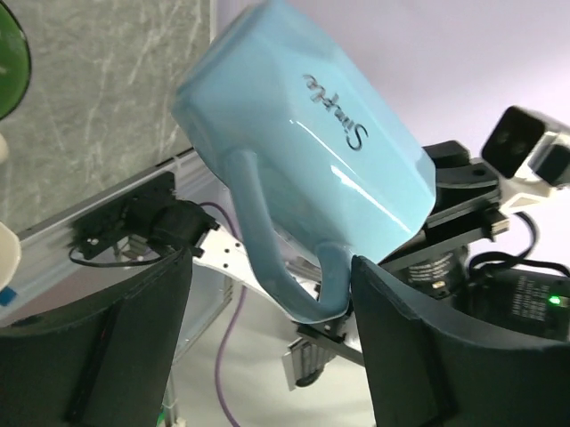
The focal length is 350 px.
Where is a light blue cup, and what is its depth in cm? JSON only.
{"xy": [315, 159], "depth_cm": 13.0}
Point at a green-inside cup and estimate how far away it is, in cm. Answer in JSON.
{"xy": [19, 44], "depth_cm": 25.6}
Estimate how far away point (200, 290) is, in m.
0.91
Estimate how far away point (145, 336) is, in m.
0.10
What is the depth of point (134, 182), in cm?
55.6
